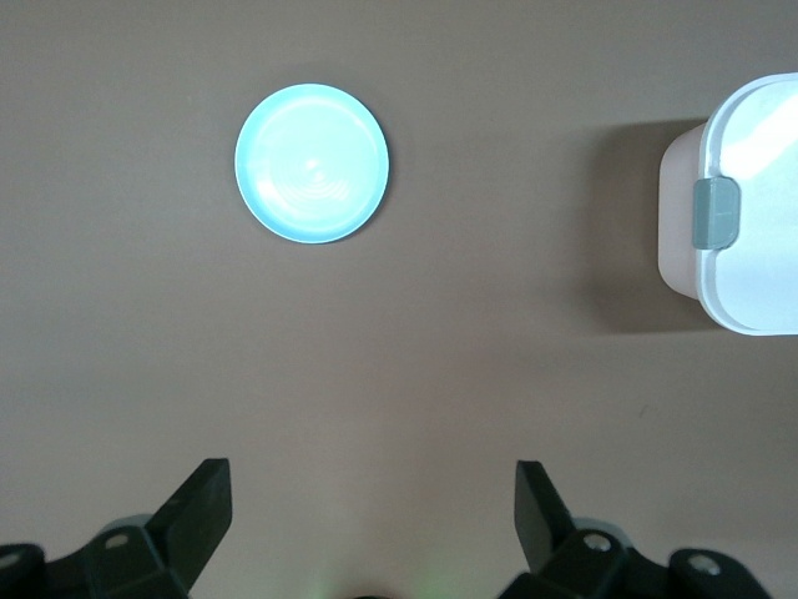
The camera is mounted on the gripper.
Could you tell me the width of the blue plate near x=312, y=150? Around 0.185 meters across.
Along the viewing direction, how far away is the blue plate near x=312, y=150? It's about 0.585 meters away.
